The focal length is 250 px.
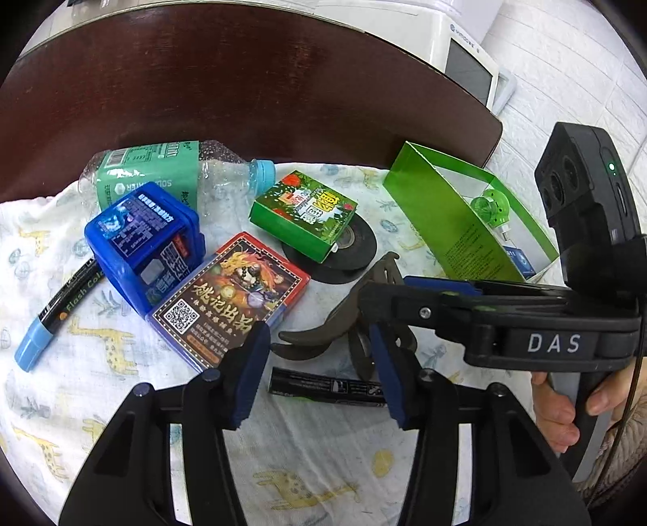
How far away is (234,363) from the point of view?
0.263ft

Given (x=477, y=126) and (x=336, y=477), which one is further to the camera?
(x=477, y=126)

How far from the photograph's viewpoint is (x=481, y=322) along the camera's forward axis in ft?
0.203

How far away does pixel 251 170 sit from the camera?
0.566 ft

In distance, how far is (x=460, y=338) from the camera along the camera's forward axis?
0.074 metres

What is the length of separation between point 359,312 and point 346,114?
0.187 m

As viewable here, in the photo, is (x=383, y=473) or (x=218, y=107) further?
(x=218, y=107)

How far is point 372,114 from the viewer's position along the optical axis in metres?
0.215

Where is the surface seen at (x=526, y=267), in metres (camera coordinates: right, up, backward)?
(0.309, -0.004, -0.288)

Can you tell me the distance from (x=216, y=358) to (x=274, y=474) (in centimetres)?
6.8

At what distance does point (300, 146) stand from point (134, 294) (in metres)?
0.188

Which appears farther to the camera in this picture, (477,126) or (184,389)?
(477,126)

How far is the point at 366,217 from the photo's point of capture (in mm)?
242

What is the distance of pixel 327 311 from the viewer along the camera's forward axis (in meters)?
0.162

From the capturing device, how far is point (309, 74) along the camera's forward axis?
0.158m

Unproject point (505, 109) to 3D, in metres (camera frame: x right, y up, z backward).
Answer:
(0.353, 0.304, -0.314)

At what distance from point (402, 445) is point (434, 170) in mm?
241

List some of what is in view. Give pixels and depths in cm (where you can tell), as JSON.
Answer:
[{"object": "red card box", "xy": [231, 295], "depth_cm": 12.9}, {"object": "blue-capped marker", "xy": [57, 312]}, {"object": "black marker", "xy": [324, 387], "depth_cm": 11.7}, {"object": "clip", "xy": [320, 338], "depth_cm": 11.7}, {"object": "bottle", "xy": [174, 178], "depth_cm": 12.8}, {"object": "green pack", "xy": [303, 211], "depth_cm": 16.0}]
